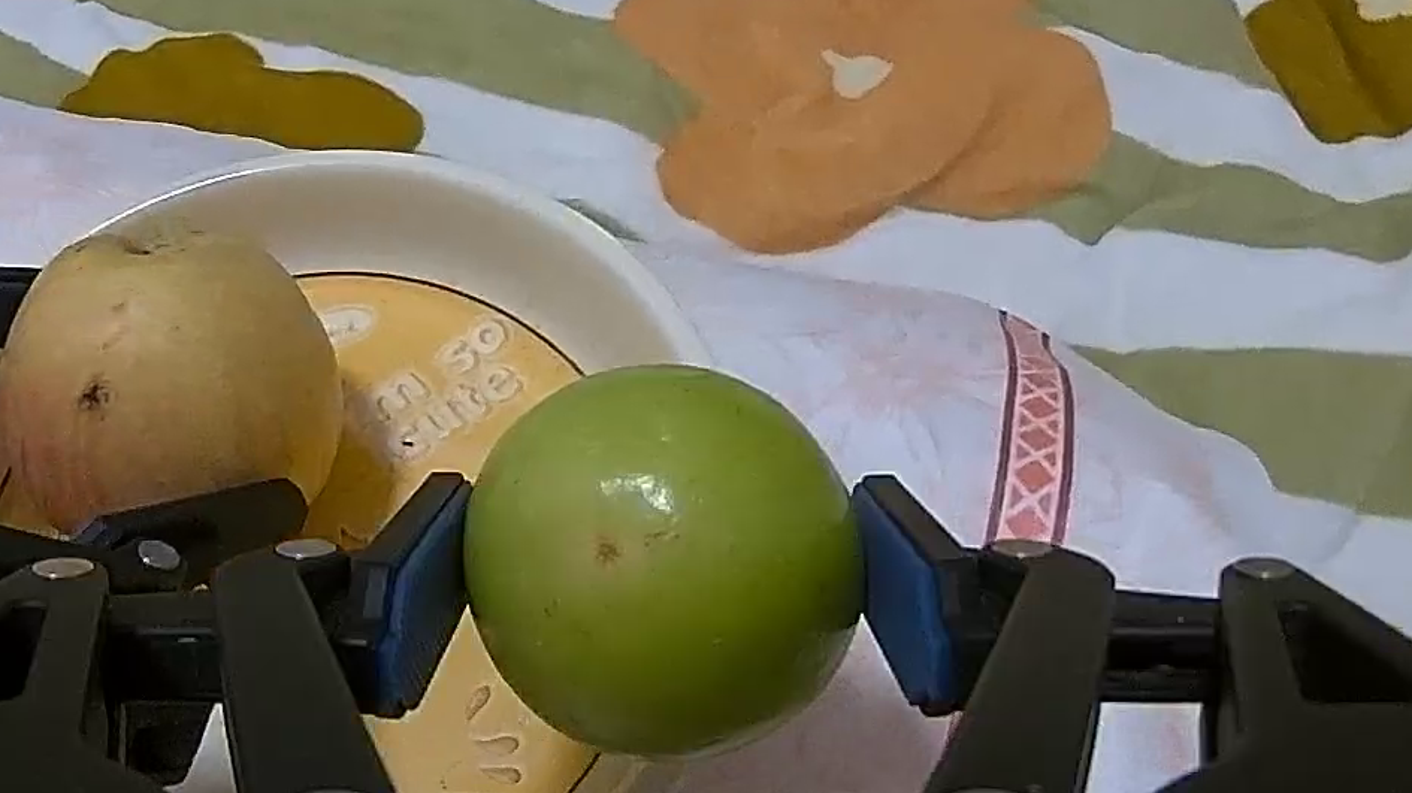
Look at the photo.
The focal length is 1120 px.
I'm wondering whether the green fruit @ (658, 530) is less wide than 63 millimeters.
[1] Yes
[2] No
1
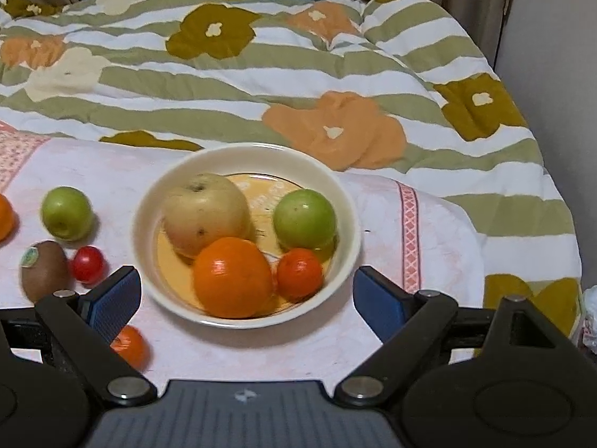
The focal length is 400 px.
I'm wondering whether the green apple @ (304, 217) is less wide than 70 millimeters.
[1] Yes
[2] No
1
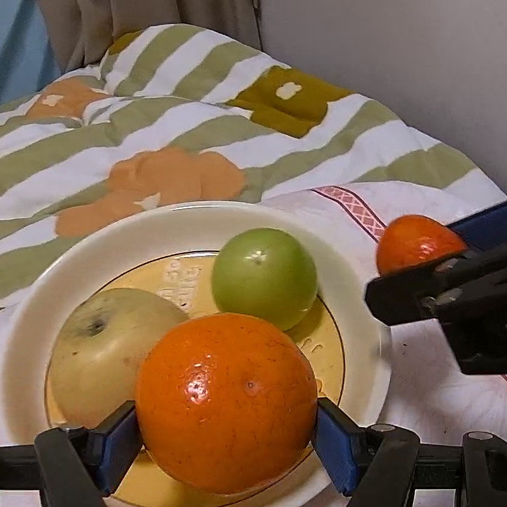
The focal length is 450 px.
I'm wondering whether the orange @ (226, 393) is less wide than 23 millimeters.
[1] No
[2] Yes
1
